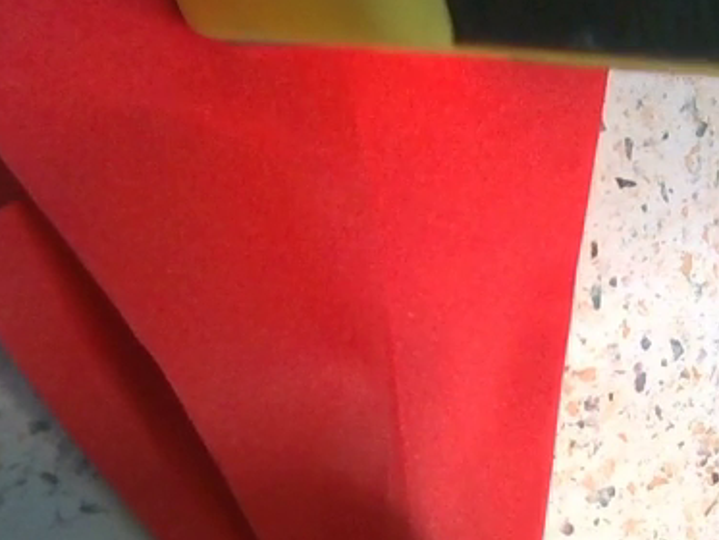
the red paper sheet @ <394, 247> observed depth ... 8.9 centimetres
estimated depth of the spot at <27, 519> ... 7.1 centimetres
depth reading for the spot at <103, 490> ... 7.4 centimetres
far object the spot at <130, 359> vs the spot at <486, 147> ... the spot at <486, 147>
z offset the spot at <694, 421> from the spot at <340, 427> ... 3.5 centimetres
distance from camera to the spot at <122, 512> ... 7.5 centimetres
